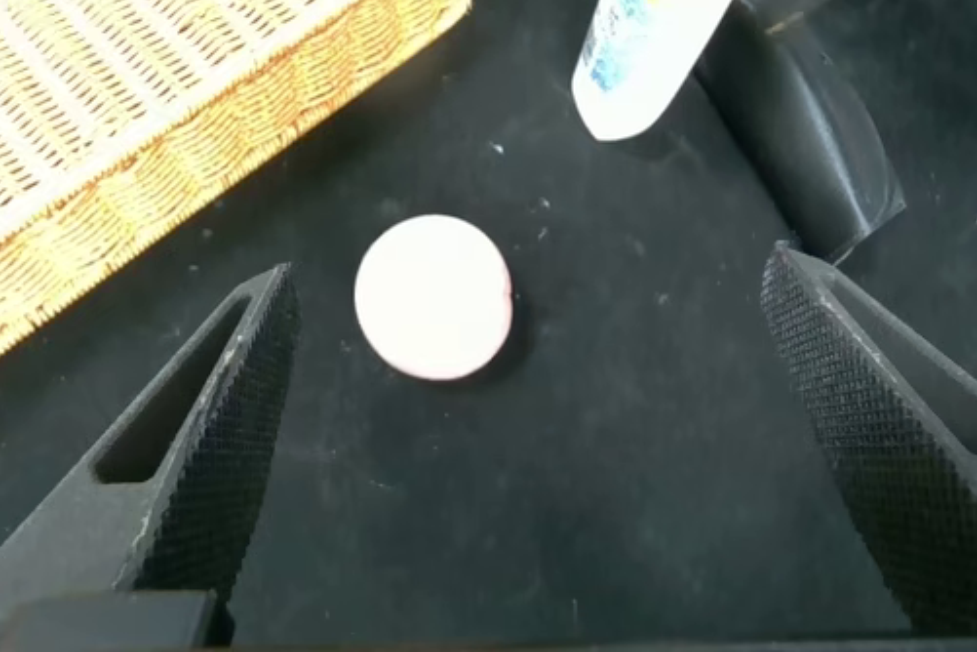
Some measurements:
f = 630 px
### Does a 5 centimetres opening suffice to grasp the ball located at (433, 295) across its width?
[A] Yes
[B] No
B

